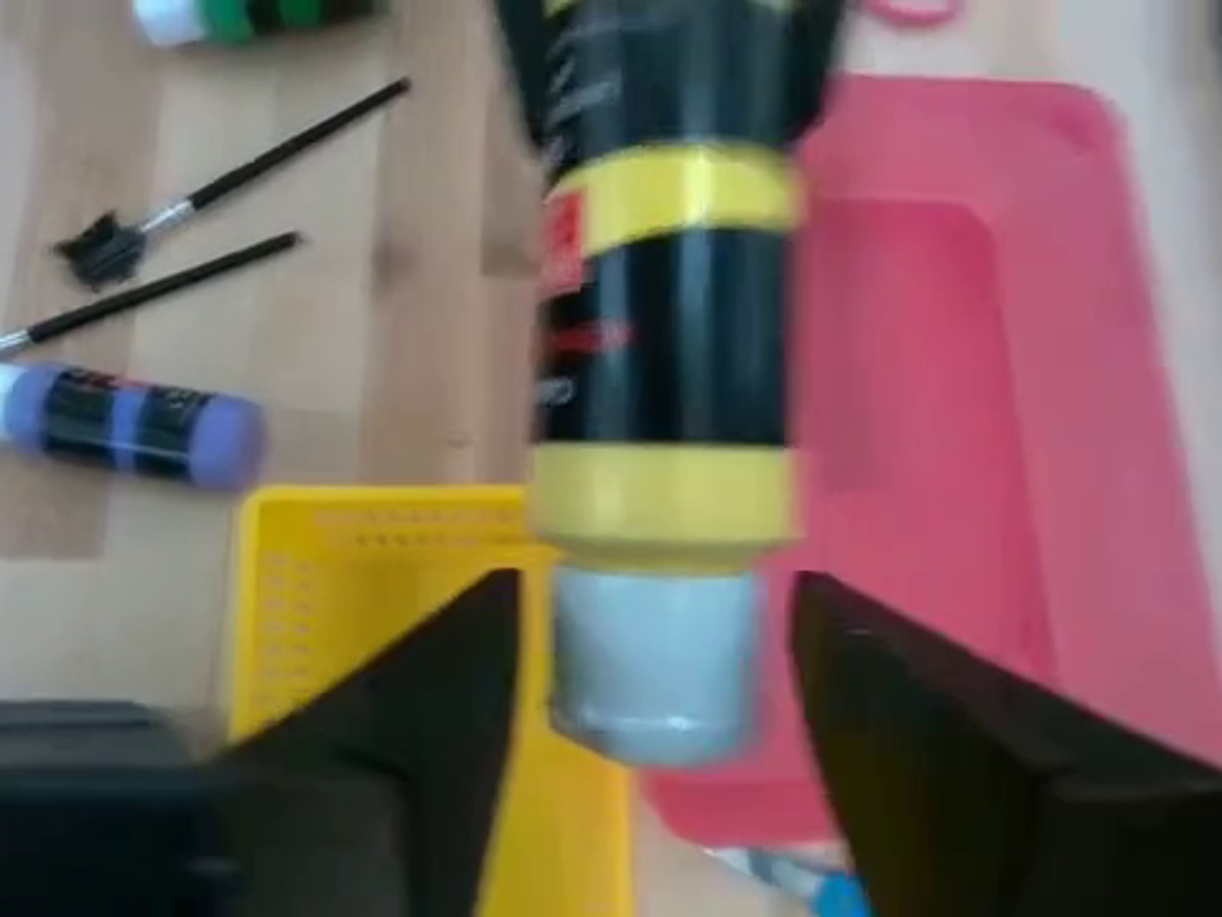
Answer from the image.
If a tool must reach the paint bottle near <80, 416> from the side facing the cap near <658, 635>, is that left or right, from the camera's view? Right
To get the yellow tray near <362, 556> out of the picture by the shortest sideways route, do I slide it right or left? Left
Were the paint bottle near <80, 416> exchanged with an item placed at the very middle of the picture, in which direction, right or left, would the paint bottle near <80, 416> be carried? Right
